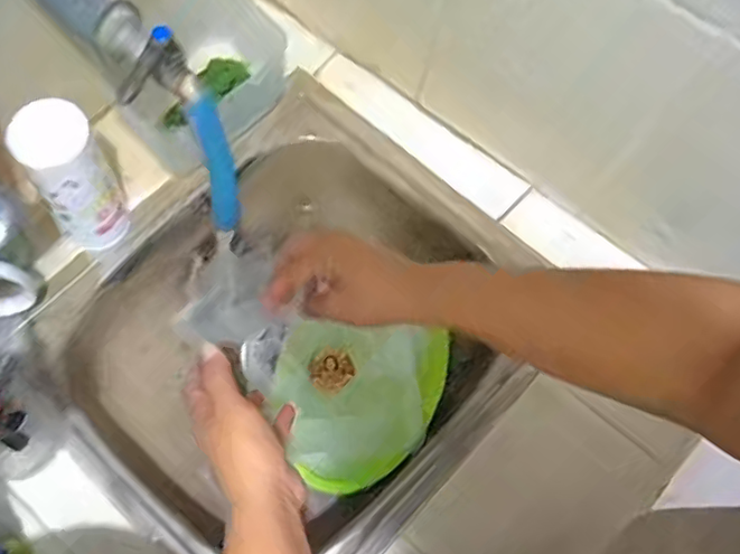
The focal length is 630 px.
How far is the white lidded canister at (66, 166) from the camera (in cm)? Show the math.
Edge pixels: (26, 104), (118, 243)
Real span ≈ 14.5 cm
Span in the image = sqrt((118 - 26)^2 + (243 - 104)^2) = 167 px
Distance = focal length * real span / span in the image = 630 * 14.5 / 167 = 54.7 cm
